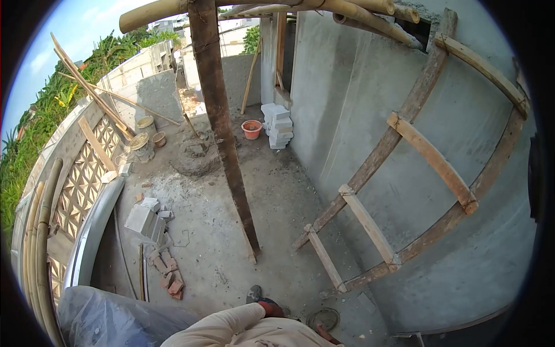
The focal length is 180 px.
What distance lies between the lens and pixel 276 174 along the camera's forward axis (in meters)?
2.148

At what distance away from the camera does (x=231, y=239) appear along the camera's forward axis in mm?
1620

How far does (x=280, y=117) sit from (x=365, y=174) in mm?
1547

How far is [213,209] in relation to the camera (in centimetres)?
181.7

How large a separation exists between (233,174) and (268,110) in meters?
1.881

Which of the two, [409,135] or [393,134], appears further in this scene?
[393,134]

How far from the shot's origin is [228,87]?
9.167 feet

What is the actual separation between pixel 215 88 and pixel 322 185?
5.470 feet

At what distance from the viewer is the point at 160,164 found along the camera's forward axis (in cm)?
226.5

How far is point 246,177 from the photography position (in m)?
2.074

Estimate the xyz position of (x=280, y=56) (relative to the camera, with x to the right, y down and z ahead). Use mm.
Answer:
(116, -1680, 2025)

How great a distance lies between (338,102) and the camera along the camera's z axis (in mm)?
1248

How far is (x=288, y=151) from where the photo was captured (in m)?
2.346

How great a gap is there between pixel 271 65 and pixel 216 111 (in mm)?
2498

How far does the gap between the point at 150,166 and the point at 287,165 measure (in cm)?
208.5

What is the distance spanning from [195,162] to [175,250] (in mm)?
1127

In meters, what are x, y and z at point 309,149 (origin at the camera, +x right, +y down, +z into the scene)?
(0.422, -0.318, 1.919)

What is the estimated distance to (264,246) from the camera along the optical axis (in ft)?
5.211

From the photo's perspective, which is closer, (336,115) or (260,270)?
(336,115)

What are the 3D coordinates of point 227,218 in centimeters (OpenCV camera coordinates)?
(-45.1, 40.8, 175.0)

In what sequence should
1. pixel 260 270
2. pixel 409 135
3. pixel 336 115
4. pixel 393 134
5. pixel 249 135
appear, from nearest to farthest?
pixel 409 135
pixel 393 134
pixel 336 115
pixel 260 270
pixel 249 135

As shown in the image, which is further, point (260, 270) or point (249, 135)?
point (249, 135)

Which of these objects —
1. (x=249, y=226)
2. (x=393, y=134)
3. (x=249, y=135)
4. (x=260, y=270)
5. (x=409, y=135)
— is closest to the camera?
(x=409, y=135)
